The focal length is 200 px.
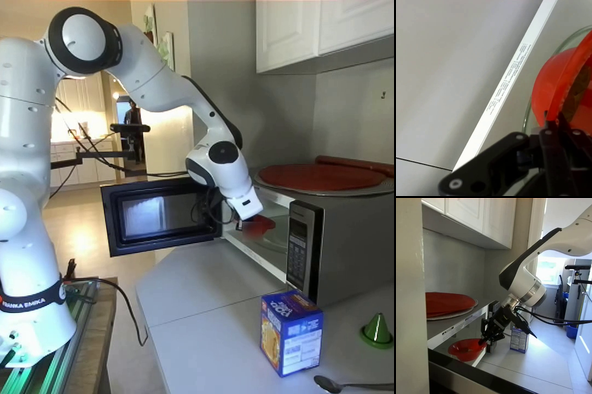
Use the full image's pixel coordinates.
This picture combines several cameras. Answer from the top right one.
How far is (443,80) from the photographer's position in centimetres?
28.6

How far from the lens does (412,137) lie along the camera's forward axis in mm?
281

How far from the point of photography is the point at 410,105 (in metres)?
0.27

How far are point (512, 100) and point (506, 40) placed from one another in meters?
0.11

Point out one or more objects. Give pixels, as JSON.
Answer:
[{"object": "glass turntable", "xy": [528, 115]}]

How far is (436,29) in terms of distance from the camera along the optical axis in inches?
10.49

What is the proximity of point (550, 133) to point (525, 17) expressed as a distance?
0.893 feet

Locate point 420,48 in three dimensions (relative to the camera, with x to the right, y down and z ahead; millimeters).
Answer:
(-90, -62, 262)

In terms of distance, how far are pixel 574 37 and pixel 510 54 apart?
110 millimetres

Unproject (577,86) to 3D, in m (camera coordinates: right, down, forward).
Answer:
(0.093, -0.013, 0.212)

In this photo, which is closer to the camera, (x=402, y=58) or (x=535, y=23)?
(x=402, y=58)

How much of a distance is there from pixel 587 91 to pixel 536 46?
10.7 centimetres

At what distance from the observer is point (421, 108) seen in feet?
0.91

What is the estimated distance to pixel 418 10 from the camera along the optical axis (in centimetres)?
25.1

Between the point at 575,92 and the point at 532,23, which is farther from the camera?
the point at 532,23

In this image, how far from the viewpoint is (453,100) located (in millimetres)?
301

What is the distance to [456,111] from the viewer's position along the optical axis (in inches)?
12.10

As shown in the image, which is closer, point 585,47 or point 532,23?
point 585,47
